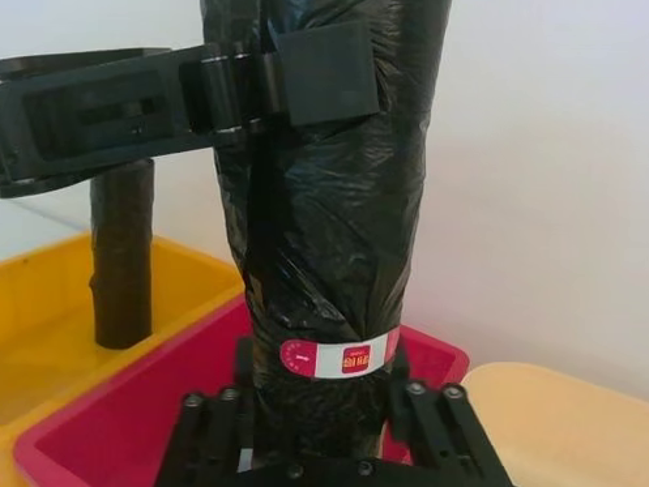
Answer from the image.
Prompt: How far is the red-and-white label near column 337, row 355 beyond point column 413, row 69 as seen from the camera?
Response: About 3 cm

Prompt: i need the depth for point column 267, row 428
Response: About 14 cm

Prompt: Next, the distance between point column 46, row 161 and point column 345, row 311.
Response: About 7 cm

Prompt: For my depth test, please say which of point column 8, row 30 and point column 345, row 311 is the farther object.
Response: Point column 8, row 30

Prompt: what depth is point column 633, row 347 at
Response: About 38 cm

